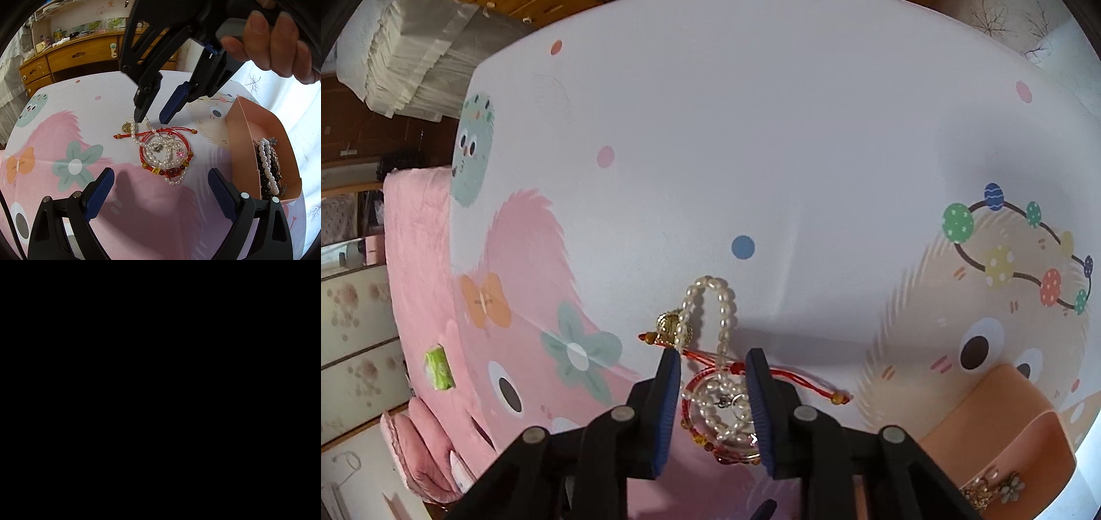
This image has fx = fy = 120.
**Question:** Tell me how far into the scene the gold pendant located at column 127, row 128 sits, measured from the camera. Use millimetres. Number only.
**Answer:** 161

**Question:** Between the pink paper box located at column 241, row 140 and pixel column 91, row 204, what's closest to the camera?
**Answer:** pixel column 91, row 204

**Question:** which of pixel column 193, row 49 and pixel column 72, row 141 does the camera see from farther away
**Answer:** pixel column 193, row 49

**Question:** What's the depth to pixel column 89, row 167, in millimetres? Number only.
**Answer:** 124

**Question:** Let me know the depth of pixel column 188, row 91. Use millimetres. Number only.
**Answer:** 123

